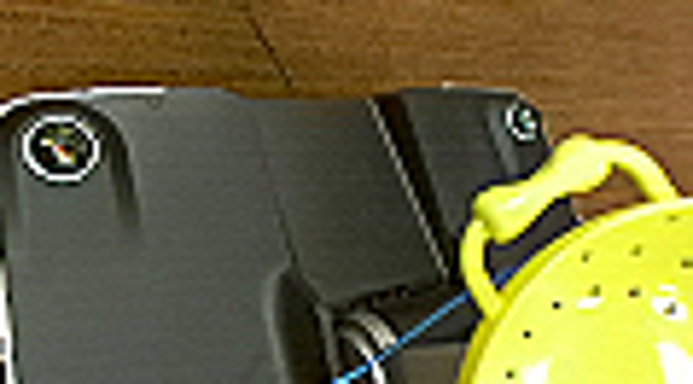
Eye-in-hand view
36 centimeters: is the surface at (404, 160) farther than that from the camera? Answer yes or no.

Yes.

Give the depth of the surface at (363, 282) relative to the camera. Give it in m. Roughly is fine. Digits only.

0.54

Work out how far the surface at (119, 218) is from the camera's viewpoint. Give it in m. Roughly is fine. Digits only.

0.44

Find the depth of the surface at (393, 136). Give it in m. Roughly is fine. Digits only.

0.64

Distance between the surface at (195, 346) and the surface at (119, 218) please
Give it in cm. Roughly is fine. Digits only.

12

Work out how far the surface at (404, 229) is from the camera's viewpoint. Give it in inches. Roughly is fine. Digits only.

23

